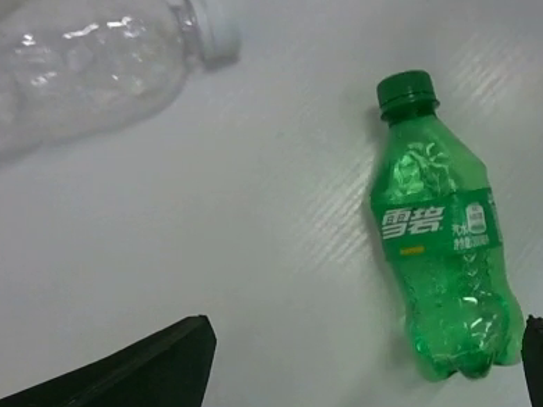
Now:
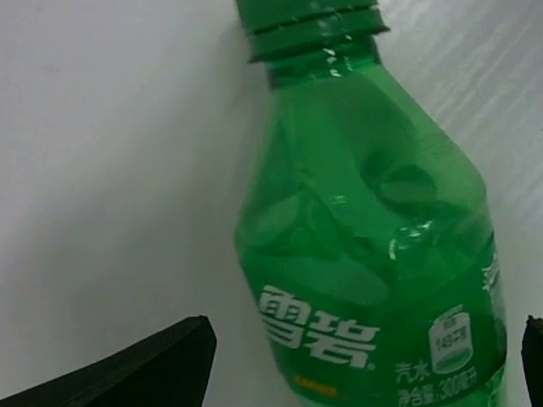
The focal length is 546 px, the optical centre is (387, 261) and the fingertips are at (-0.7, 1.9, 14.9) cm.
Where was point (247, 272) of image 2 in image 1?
[375, 210]
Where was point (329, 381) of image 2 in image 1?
[419, 244]
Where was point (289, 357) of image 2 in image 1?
[398, 243]
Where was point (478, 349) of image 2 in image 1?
[488, 227]
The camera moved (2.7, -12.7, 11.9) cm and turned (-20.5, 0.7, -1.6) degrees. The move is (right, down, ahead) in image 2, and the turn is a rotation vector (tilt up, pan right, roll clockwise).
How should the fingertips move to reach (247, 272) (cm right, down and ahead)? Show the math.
In image 1: (375, 210)
Lens distortion: small
With the camera's turn undone = (375, 210) rotated by (20.5, -0.7, 1.6) degrees = (371, -4)
Shift in y = -4 − 272 = -276 px
Pixels from centre = -4 − 261 = -265 px
Depth = (focal length × move down − pixels from centre × move ahead) ÷ shift = (546 × (-12.7) − (-265) × 11.9) ÷ (-276) = (-6934.2 − (-3153.5)) ÷ (-276) = -3780.7 ÷ (-276) = 13.7 cm
Right of the camera = (x − centre x) × depth ÷ focal length = (247 − 387) × 13.7 ÷ 546 = -3.5 cm
Down from the camera = (y − centre y) × depth ÷ focal length = (272 − 261) × 13.7 ÷ 546 = 0.3 cm
Offset = (right, down, depth) − fingertips = (-3.5, 0.3, 13.7) − (-0.7, 1.9, 14.9) = (-2.8, -1.6, -1.2) cm
Would the fingertips close on that exact spot? no
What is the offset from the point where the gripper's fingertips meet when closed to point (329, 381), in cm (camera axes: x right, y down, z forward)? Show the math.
In image 1: (419, 244)
Lens distortion: small
With the camera's turn undone = (419, 244) rotated by (20.5, -0.7, 1.6) degrees = (418, 38)
Shift in y = 38 − 381 = -343 px
Pixels from centre = 38 − 261 = -223 px
Depth = (focal length × move down − pixels from centre × move ahead) ÷ shift = (546 × (-12.7) − (-223) × 11.9) ÷ (-343) = (-6934.2 − (-2653.7)) ÷ (-343) = -4280.5 ÷ (-343) = 12.5 cm
Right of the camera = (x − centre x) × depth ÷ focal length = (329 − 387) × 12.5 ÷ 546 = -1.3 cm
Down from the camera = (y − centre y) × depth ÷ focal length = (381 − 261) × 12.5 ÷ 546 = 2.7 cm
Offset = (right, down, depth) − fingertips = (-1.3, 2.7, 12.5) − (-0.7, 1.9, 14.9) = (-0.6, 0.8, -2.4) cm
Would the fingertips close on that exact spot? maybe
